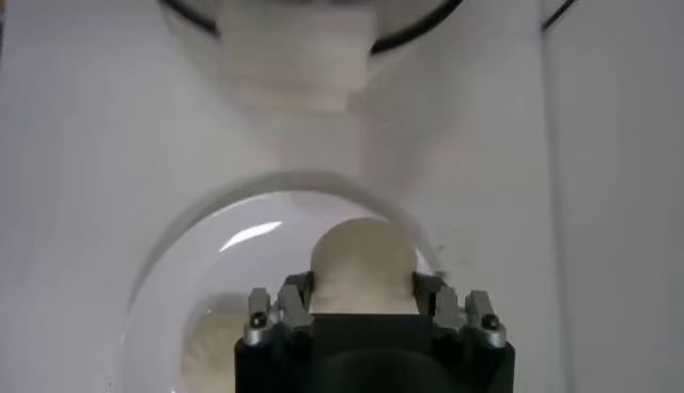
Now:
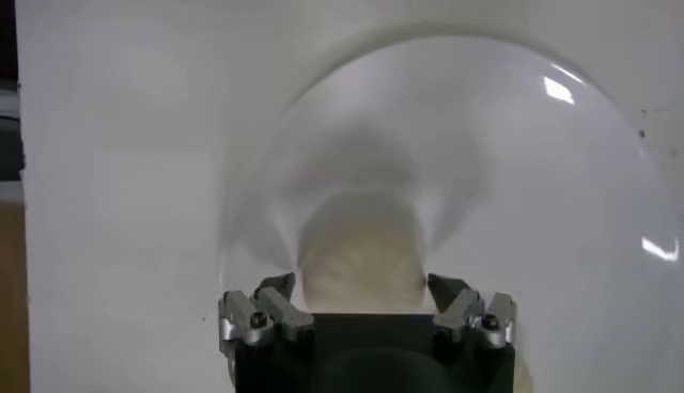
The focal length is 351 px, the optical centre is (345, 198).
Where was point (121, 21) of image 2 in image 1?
[69, 190]
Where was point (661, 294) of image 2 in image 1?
hidden
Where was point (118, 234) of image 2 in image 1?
[49, 324]
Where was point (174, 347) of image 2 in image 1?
out of view
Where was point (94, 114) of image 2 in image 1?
[44, 247]
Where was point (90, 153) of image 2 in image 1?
[37, 271]
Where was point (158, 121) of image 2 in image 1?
[86, 251]
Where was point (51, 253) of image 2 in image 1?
out of view
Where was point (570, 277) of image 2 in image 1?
hidden
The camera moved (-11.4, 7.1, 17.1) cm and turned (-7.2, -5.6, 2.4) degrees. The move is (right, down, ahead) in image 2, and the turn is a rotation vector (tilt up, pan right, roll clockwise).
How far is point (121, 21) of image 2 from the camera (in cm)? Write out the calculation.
Match in image 1: (69, 190)
Lens distortion: small
Without the rotation = (69, 190) rotated by (7.2, 5.6, -2.4) degrees = (118, 158)
Disparity in y = 158 - 21 = 137 px
Pixels from centre = 158 - 198 = -40 px
Depth = (focal length * move down - pixels from centre * move ahead) / disparity = (351 * 7.1 - (-40) * 17.1) / 137 = (2492.1 - (-684)) / 137 = 3176.1 / 137 = 23.2 cm
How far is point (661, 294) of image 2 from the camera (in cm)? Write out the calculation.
Match in image 1: hidden, so can't triangulate
Depth ~ 24.8 cm
